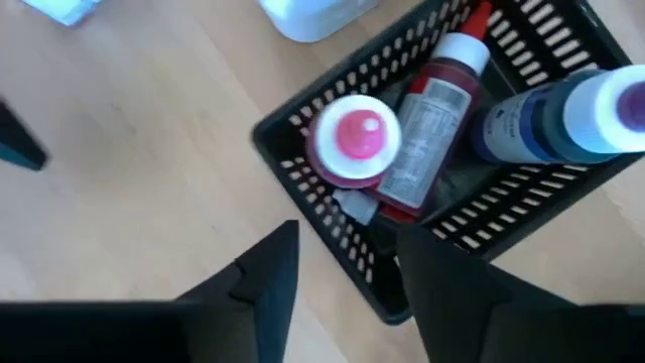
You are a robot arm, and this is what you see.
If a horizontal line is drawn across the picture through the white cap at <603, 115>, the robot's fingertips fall below it.
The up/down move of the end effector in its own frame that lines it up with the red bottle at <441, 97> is 3.7 centimeters up.
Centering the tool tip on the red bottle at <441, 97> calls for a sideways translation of 4.8 centimeters right.
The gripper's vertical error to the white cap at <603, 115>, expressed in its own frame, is 3.8 centimeters up.
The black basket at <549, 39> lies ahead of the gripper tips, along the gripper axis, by 7.4 centimeters.
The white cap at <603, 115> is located 9.2 centimeters from the end effector's fingertips.
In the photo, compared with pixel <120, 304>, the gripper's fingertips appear higher.
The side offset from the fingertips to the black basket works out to 9.9 centimeters right.
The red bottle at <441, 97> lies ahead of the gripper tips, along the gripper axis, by 6.7 centimeters.
